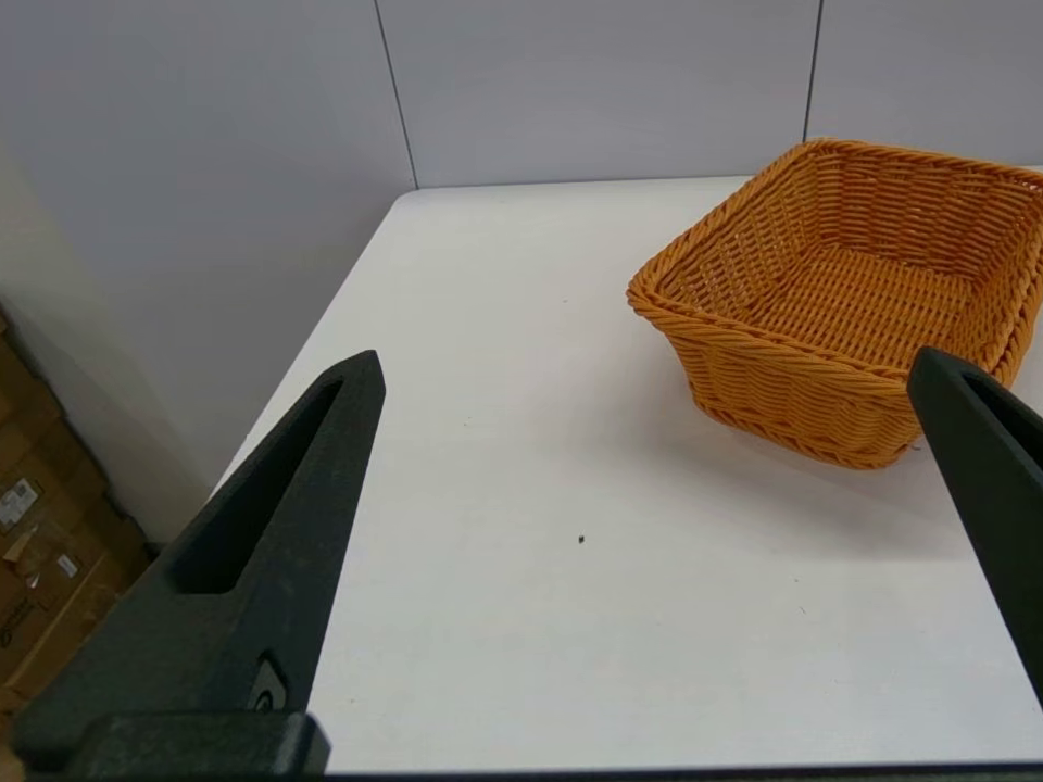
1. In the picture, is moving to the orange basket seen at x=877, y=251 from the centre a move away from or towards the right edge?
Towards
2. Would the orange basket seen at x=877, y=251 be in the half of this photo touching the neighbouring image if the neighbour went on the right?
Yes
